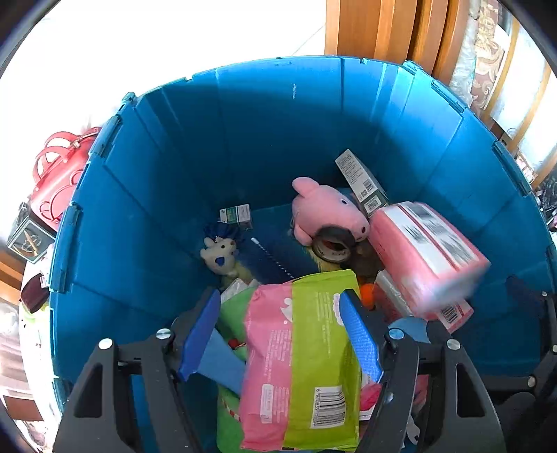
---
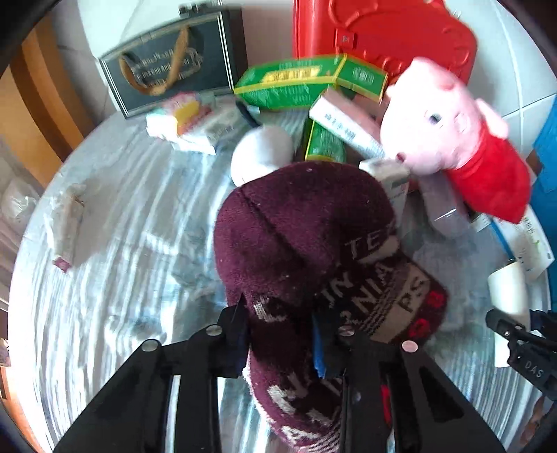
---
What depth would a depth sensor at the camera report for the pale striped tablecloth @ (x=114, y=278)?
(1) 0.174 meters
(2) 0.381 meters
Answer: (1) 0.174 meters
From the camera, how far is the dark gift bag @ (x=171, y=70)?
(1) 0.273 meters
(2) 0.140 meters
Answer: (1) 0.273 meters
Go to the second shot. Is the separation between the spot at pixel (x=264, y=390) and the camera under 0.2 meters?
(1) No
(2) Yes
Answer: (2) Yes
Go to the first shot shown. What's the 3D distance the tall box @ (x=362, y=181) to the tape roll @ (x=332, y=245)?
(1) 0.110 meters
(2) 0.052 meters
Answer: (1) 0.110 meters
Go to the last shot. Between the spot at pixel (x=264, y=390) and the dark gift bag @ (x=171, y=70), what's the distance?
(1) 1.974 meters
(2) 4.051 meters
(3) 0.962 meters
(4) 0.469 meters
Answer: (4) 0.469 meters
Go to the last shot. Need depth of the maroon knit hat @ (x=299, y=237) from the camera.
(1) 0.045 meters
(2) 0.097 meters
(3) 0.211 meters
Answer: (2) 0.097 meters
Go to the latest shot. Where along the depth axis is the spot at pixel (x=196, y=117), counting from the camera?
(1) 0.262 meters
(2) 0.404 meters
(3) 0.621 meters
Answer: (1) 0.262 meters
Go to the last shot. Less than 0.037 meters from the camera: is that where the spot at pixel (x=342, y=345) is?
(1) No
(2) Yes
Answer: (1) No
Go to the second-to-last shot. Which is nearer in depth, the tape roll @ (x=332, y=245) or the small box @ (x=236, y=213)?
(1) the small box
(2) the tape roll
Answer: (2) the tape roll
